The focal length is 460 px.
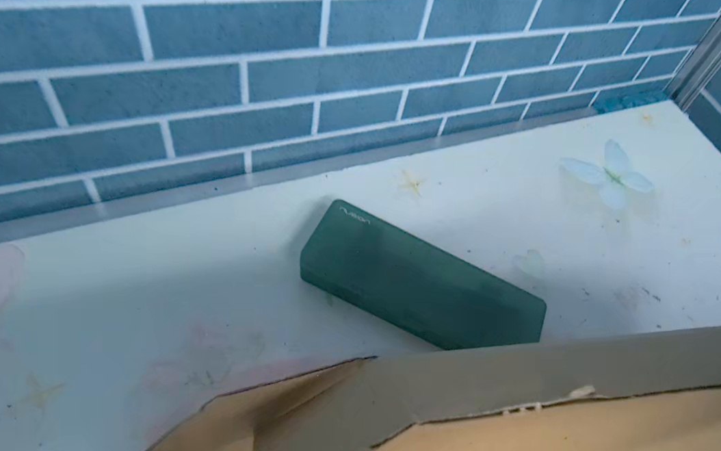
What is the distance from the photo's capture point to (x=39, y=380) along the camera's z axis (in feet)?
1.002

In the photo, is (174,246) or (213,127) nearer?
(174,246)

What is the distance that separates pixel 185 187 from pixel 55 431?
0.211 metres

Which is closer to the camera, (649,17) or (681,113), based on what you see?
(649,17)

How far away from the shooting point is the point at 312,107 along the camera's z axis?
447 mm

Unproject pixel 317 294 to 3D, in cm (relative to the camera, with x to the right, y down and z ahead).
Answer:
(-3.3, 5.5, 37.2)

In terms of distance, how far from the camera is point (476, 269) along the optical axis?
0.377 m

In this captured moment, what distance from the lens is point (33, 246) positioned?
0.364 metres

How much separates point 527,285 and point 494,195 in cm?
10.4

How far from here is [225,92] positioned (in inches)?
15.72

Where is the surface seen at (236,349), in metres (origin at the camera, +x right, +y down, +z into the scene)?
(-0.088, 0.085, 0.334)

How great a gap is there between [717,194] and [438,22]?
0.414 m

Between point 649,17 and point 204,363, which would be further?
point 649,17

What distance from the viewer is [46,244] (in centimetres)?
36.6

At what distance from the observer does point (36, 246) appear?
364 millimetres

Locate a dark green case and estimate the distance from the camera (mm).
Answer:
[421,283], 362 mm

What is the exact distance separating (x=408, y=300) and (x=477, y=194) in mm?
166

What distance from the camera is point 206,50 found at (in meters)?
0.370
